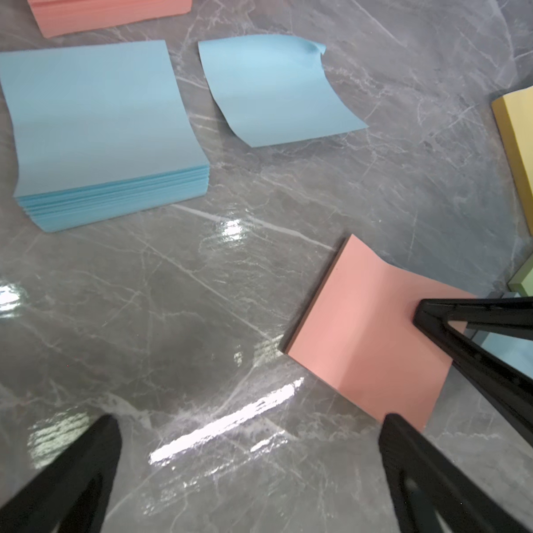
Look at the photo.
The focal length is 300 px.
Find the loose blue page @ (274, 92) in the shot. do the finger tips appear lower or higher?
In the shot, the finger tips appear lower than the loose blue page @ (274, 92).

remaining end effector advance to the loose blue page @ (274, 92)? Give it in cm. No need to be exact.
Estimated 14 cm.

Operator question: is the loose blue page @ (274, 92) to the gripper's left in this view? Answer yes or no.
no

